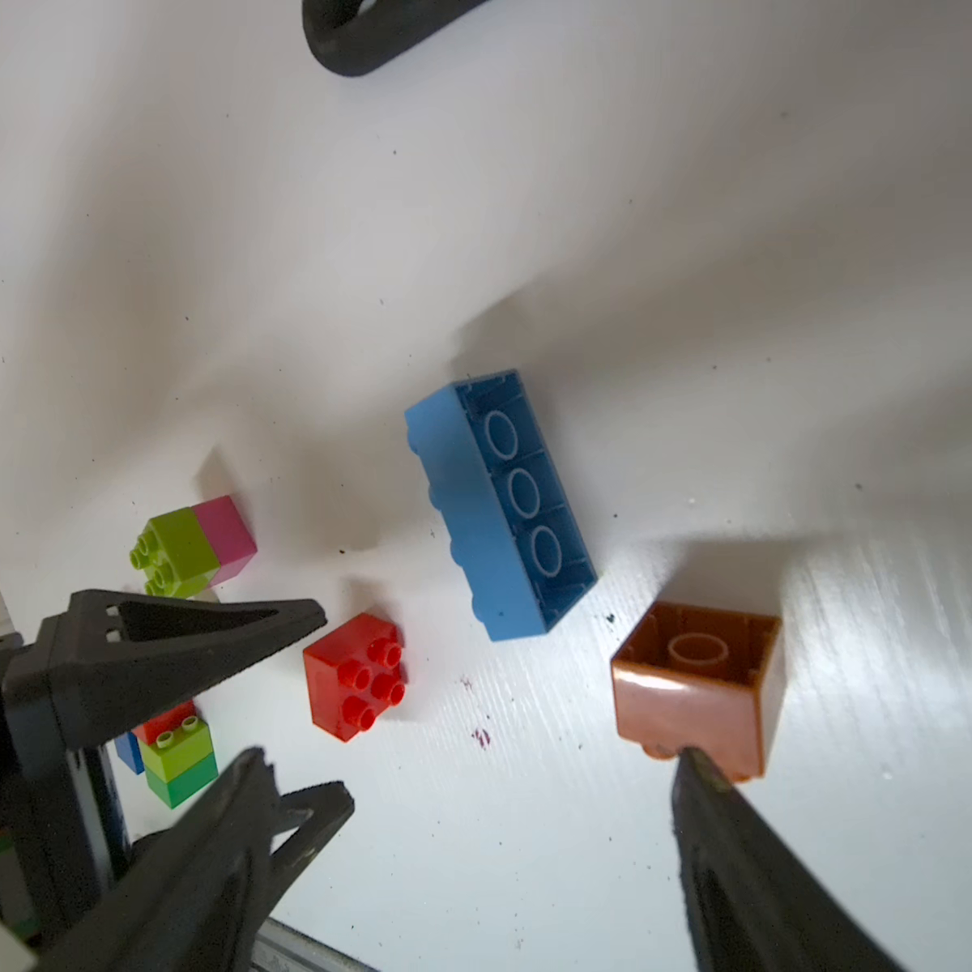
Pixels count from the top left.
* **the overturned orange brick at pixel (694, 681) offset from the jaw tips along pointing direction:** 2cm
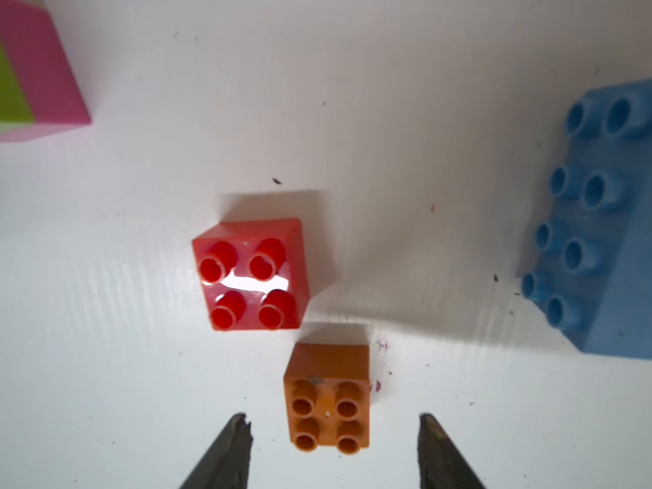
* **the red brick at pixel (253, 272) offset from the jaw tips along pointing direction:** 2cm
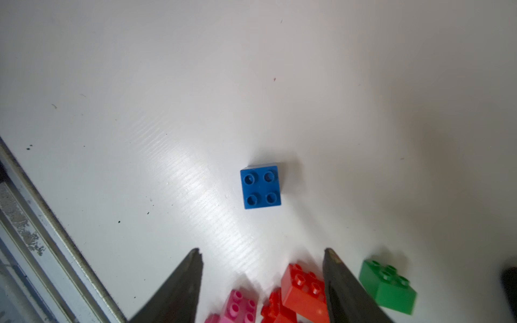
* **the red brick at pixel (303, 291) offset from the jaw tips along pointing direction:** 3cm
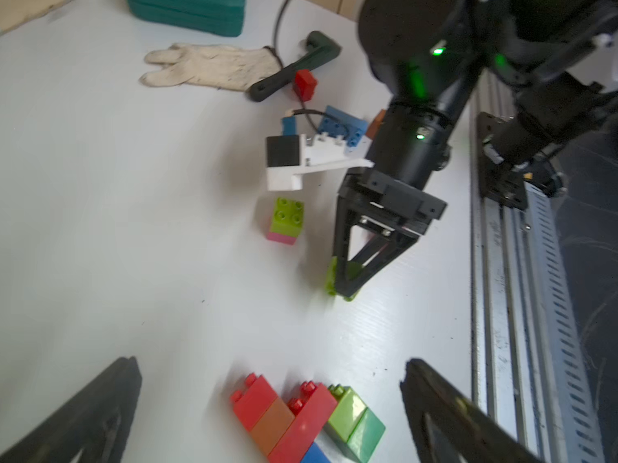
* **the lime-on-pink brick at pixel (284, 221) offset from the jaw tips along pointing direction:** 19cm
